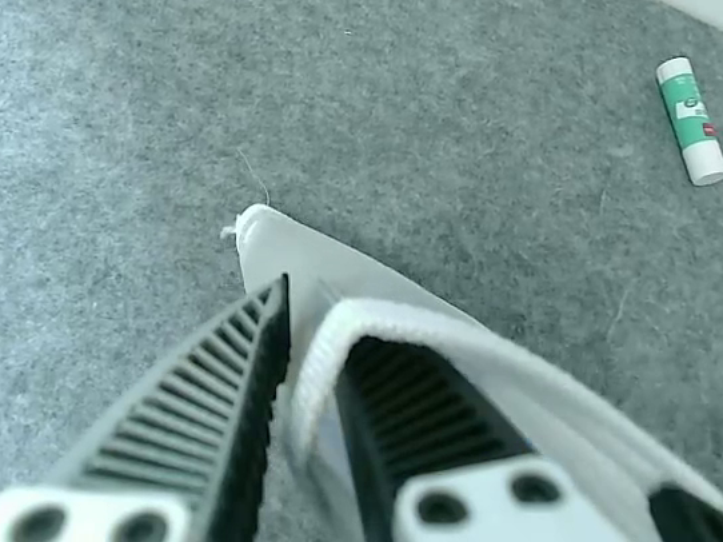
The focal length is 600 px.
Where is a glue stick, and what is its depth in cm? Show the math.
Position in the image: (691, 119)
Edge pixels: (670, 58), (711, 183)
Size in the image = sqrt((711 - 670)^2 + (183 - 58)^2) = 132 px
Actual size ≈ 9.3 cm
Depth = focal length * actual size / size in the image = 600 * 9.3 / 132 = 42.3 cm
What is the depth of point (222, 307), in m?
0.316
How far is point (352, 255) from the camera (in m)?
0.335
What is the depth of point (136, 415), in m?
0.094
